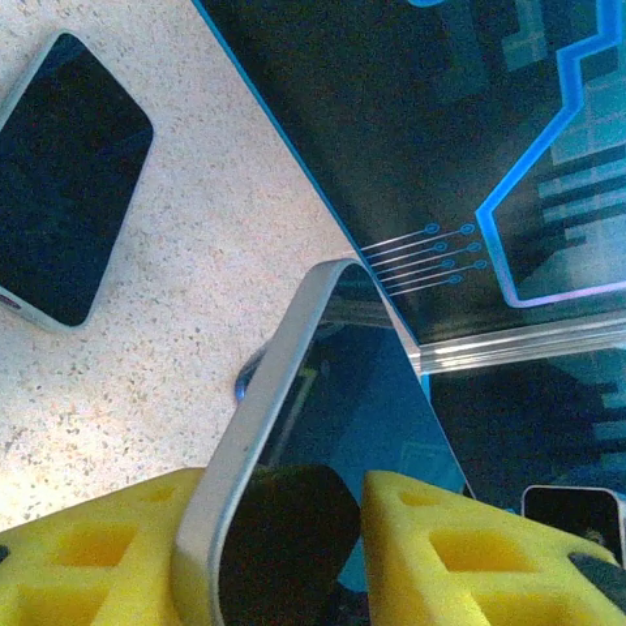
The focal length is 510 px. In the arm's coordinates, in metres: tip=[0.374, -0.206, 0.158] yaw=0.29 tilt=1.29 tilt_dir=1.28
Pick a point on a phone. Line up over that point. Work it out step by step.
Phone: pixel (26, 227)
Spot straight below the gripper: (284, 498)
Gap right in the image ~ 0.015 m (measured in the arm's xy plane; from this camera angle, the point appears left of the landing spot)
Gap up in the image ~ 0.116 m
Image right, in the arm's axes = (cos(yaw), sin(yaw)) = (cos(0.29), sin(0.29)) = (0.958, 0.286)
Image up, in the arm's axes = (-sin(yaw), cos(yaw)) = (-0.286, 0.958)
Move = gap right * image right + gap up * image up = 0.015 * (0.958, 0.286) + 0.116 * (-0.286, 0.958) = (-0.019, 0.115) m
Target = tip + move = (0.374, -0.206) + (-0.019, 0.115) = (0.355, -0.091) m
Length of the move = sqrt((-0.019)**2 + 0.115**2) = 0.117 m
Already lined up (within 0.02 m)? 0.117 >= 0.02, so no
